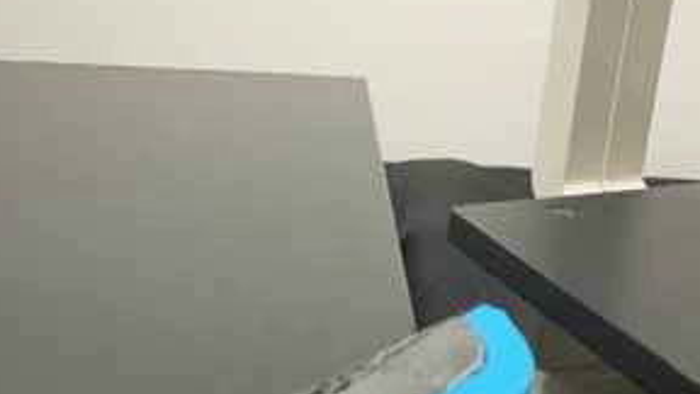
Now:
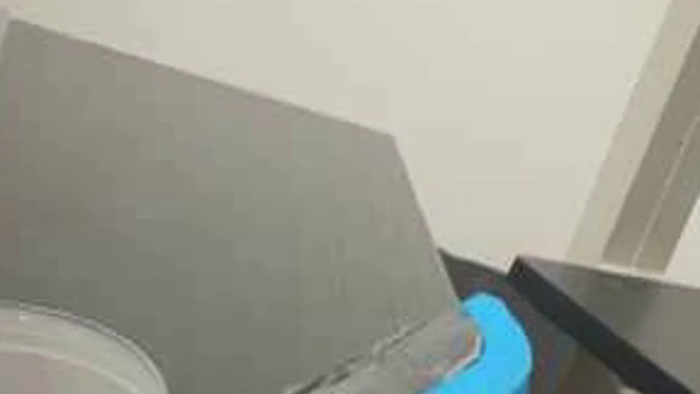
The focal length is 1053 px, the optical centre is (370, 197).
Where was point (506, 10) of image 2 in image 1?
out of view
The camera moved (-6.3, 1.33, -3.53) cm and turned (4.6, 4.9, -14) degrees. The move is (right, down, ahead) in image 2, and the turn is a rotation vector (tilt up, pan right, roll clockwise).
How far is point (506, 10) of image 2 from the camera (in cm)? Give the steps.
Same point in image 1: out of view, so can't triangulate
Estimated depth: about 103.1 cm
